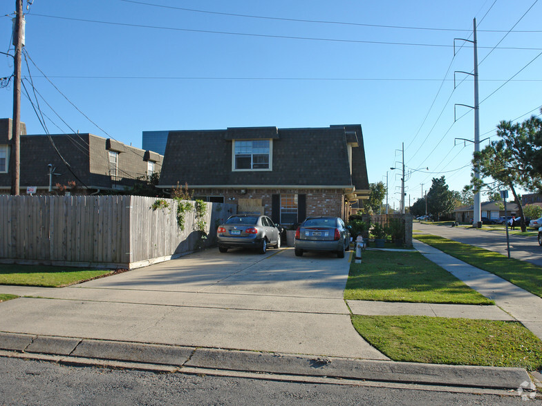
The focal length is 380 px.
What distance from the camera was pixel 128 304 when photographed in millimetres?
6746

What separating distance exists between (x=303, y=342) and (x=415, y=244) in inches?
675

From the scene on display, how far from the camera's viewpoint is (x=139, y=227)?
10.6 m

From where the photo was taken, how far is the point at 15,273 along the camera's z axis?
9351mm

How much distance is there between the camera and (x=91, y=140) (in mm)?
21921

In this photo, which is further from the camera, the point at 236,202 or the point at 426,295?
the point at 236,202

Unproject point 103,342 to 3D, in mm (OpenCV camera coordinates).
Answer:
(-2184, 1823, 4933)

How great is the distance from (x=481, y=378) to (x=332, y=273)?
6.01 metres

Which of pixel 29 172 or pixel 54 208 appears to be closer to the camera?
pixel 54 208

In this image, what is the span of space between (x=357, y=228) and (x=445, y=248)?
189 inches

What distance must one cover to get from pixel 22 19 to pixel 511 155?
1210 inches

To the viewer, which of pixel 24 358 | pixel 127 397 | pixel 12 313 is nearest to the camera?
pixel 127 397

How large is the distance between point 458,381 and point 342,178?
15.4 metres

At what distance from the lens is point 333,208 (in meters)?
19.5

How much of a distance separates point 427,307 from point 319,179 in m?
13.1

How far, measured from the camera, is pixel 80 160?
2156cm

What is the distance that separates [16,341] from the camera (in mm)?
5082

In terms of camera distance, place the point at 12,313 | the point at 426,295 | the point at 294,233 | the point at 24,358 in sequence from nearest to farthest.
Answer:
the point at 24,358 → the point at 12,313 → the point at 426,295 → the point at 294,233

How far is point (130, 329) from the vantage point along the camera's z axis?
5.47 m

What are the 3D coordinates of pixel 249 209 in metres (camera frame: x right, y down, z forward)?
(-1.14, 0.35, 20.36)

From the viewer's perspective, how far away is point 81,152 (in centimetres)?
2167

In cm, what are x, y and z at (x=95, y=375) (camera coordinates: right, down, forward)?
(-198, 195, 428)

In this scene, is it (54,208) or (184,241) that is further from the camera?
(184,241)
